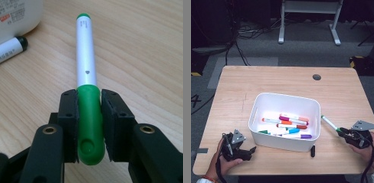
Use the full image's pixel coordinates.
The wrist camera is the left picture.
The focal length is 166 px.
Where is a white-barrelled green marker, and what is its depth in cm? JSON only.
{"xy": [86, 57], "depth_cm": 13.0}
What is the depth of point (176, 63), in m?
0.175
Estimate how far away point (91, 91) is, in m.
0.105
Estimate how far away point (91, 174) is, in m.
0.117
